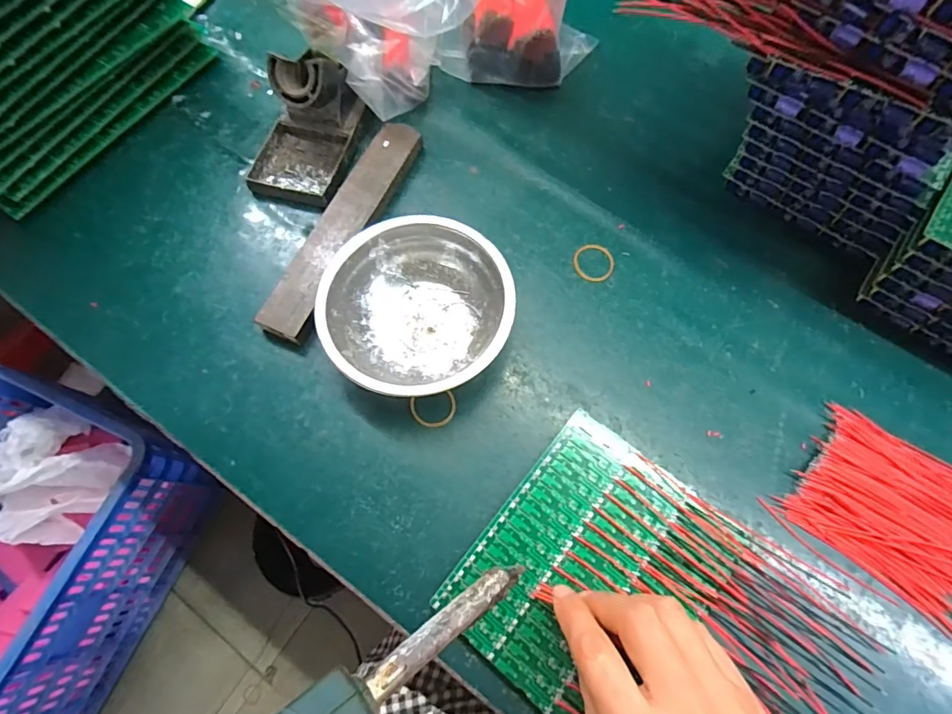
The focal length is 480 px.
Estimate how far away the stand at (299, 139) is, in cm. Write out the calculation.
Endpoints: (322, 55), (296, 203)
True span ≈ 12.0 cm
Span in the image = √((322 − 296)² + (203 − 55)²) = 150 px
Distance = focal length × true span ÷ span in the image = 480 × 12.0 ÷ 150 = 38.4 cm
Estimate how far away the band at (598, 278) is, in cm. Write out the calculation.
Endpoints: (572, 263), (615, 263)
True span ≈ 3.3 cm
Span in the image = 615 − 572 = 43 px
Distance = focal length × true span ÷ span in the image = 480 × 3.3 ÷ 43 = 36.8 cm
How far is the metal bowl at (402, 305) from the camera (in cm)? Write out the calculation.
Endpoints: (314, 305), (515, 305)
True span ≈ 13.9 cm
Span in the image = 515 − 314 = 201 px
Distance = focal length × true span ÷ span in the image = 480 × 13.9 ÷ 201 = 33.2 cm
